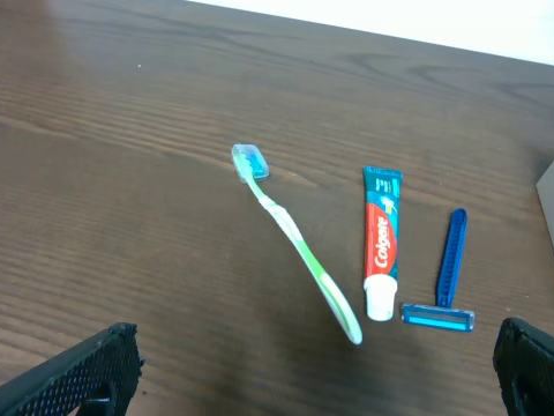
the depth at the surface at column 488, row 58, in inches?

20.2

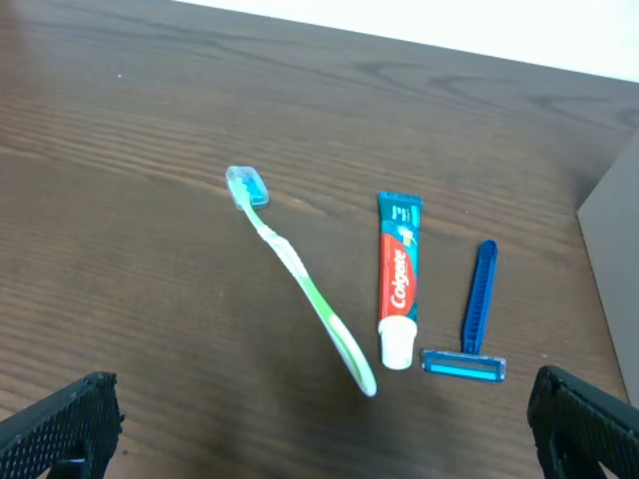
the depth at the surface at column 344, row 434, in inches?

8.5

